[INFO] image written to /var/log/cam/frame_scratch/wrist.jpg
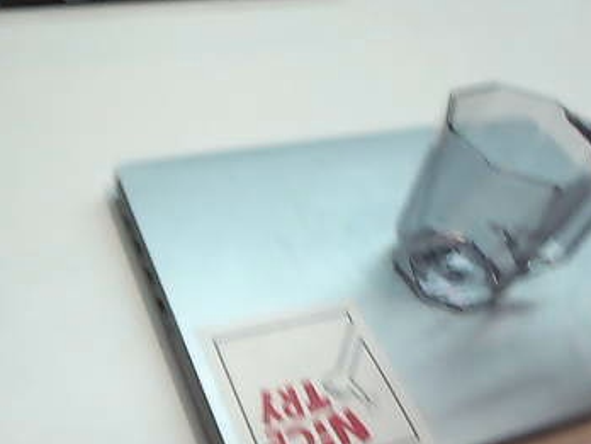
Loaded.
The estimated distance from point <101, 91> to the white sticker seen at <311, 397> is twenty-eight centimetres.
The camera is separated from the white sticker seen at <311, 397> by thirty-seven centimetres.
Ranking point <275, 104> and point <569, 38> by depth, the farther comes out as point <569, 38>.
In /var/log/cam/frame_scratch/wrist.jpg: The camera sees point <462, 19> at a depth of seventy-four centimetres.
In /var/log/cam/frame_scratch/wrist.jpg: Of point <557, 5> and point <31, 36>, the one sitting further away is point <557, 5>.
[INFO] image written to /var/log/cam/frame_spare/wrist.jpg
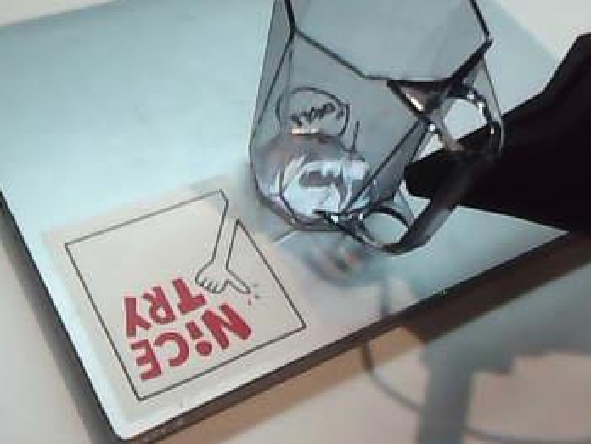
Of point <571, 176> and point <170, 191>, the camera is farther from point <170, 191>.
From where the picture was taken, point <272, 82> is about thirty centimetres away.
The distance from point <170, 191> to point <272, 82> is eight centimetres.
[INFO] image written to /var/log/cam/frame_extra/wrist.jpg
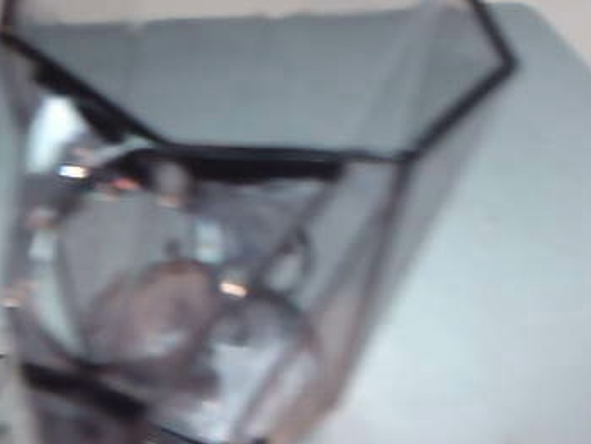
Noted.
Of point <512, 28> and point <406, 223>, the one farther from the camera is point <512, 28>.
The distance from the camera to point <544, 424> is twenty centimetres.
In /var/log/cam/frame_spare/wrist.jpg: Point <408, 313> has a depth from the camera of thirty-five centimetres.
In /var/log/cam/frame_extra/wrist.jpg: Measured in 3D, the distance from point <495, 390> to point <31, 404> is twelve centimetres.
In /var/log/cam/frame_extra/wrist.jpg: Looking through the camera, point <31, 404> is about seventeen centimetres away.
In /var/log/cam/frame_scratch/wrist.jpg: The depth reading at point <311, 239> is forty-five centimetres.
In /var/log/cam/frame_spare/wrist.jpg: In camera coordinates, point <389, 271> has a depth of thirty-five centimetres.
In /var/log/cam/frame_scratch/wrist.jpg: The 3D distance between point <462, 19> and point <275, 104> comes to twenty-six centimetres.
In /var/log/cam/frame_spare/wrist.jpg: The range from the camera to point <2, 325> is thirty-one centimetres.
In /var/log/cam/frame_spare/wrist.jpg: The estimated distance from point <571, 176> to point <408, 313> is ten centimetres.
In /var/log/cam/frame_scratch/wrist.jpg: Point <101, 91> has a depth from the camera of fifty-four centimetres.
